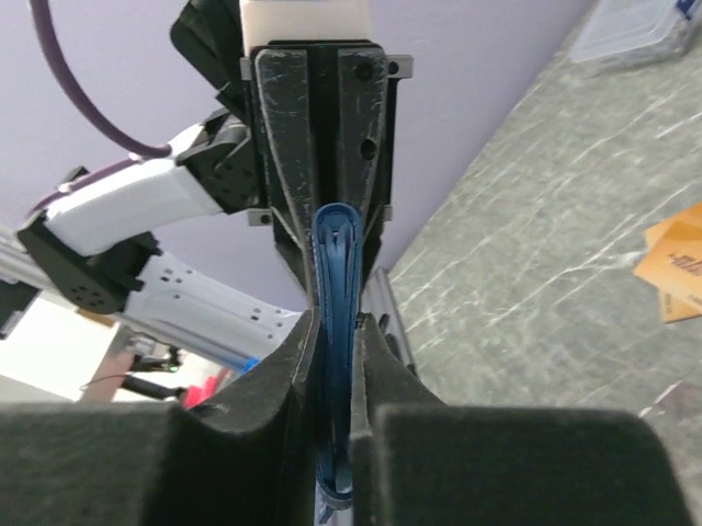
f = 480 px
Euclidean distance to the thin orange-gold card @ 701,267 from fingertips: 320 millimetres
